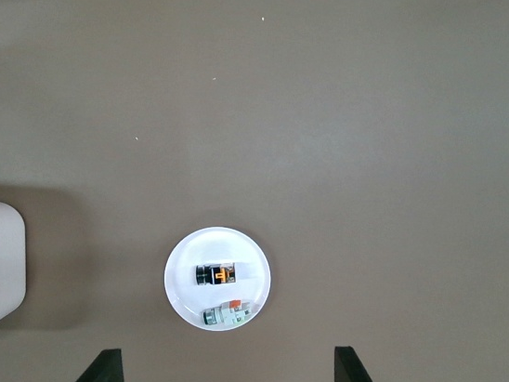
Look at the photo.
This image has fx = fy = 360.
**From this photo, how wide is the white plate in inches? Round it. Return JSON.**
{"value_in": 7}

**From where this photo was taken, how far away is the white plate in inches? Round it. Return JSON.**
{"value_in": 25}

